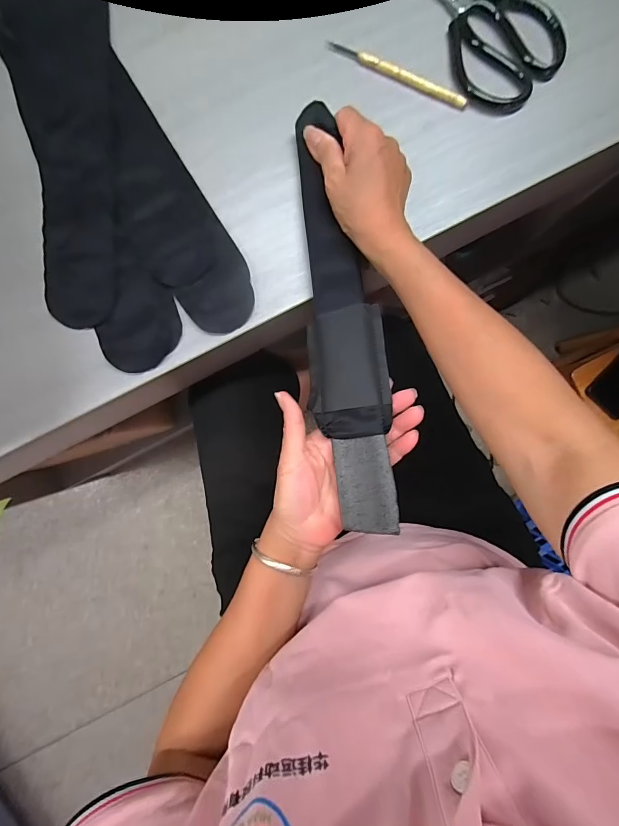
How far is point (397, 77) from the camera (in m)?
0.377
